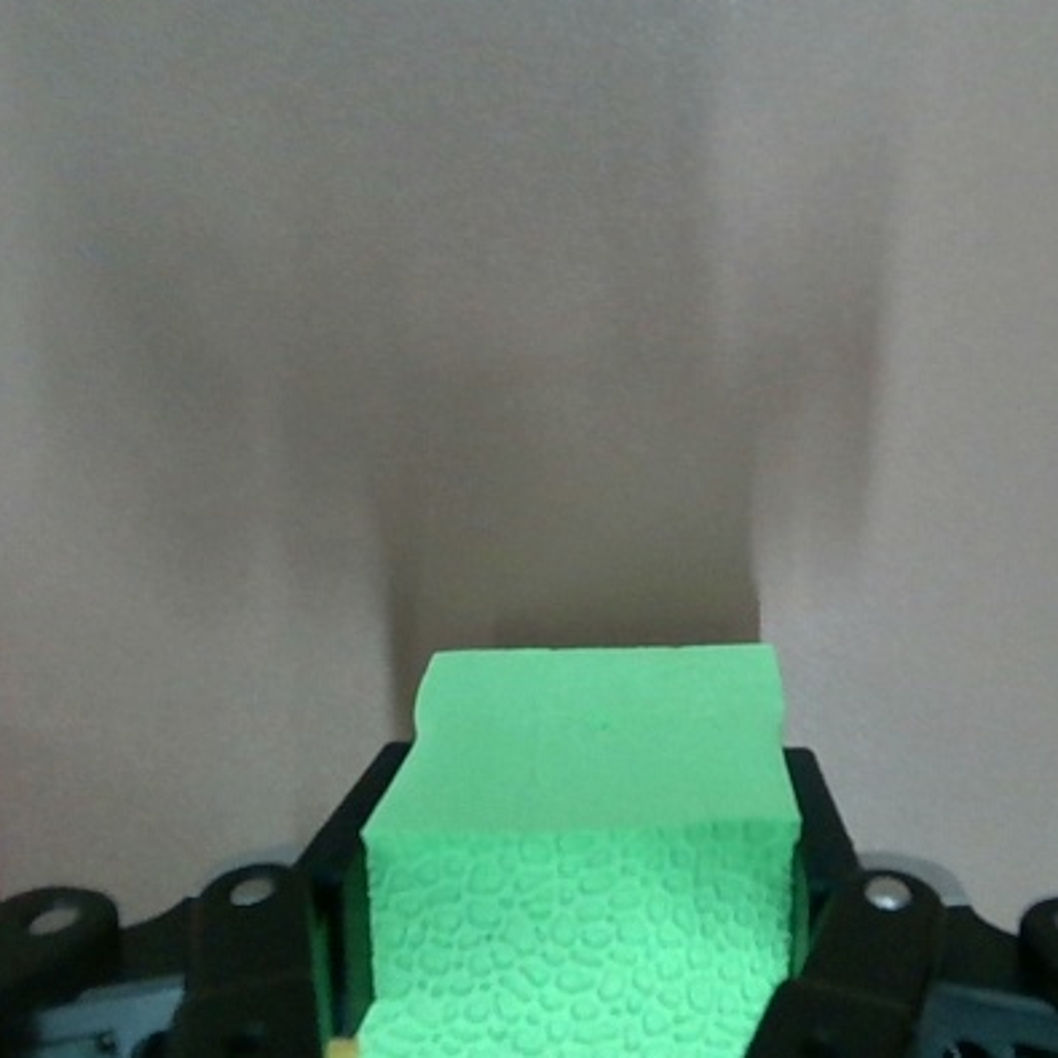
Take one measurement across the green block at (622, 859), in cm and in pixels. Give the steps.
Actual size ≈ 5.0 cm
Edges: (370, 859), (791, 859)
Size in pixels = 791 − 370 = 421 px
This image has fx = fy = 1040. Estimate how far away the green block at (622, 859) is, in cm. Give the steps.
Distance = focal length × actual size / size in pixels = 1040 × 5.0 / 421 = 12.4 cm
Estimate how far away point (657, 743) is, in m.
0.144
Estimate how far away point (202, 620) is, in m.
0.184
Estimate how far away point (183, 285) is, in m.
0.173
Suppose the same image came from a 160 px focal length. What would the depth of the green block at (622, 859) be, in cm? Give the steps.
Distance = focal length × actual size / size in pixels = 160 × 5.0 / 421 = 1.9 cm
